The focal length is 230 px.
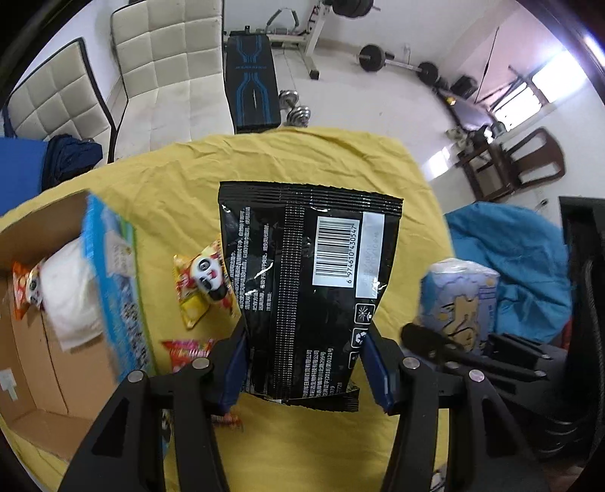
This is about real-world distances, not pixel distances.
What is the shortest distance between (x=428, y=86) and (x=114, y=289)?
9.485ft

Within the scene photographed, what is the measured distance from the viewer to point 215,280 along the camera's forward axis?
0.20m

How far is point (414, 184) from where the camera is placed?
1.079 ft

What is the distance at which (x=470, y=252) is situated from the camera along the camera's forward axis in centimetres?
61.2

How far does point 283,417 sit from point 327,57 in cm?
222.7

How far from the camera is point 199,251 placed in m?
0.24

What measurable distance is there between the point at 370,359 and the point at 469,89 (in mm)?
3235

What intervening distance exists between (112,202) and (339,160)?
1.008 ft

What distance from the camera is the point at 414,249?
0.30m

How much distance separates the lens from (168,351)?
206 millimetres

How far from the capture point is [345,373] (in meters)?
0.10

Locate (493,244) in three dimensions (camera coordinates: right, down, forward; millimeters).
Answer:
(639, -41, 587)

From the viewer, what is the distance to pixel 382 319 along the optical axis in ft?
0.90

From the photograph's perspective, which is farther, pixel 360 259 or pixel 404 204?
pixel 404 204

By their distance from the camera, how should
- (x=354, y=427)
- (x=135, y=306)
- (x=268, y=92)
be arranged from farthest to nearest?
1. (x=268, y=92)
2. (x=354, y=427)
3. (x=135, y=306)

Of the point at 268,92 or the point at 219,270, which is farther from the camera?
the point at 268,92

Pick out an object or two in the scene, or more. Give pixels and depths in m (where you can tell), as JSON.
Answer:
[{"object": "yellow tablecloth", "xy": [340, 155], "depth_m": 0.304}, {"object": "black snack bag", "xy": [306, 273], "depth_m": 0.092}, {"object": "open cardboard box", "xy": [45, 337]}, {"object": "weight bench", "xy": [252, 91], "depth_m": 0.976}, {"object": "orange packet", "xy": [27, 288]}, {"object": "red packet", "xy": [187, 352], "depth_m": 0.201}]

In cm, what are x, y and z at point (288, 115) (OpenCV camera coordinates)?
(-7.9, -74.6, 106.4)
